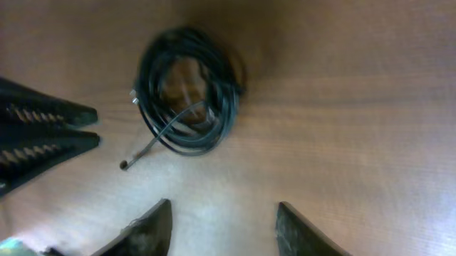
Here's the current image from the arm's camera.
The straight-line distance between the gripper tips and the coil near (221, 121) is 11 centimeters.
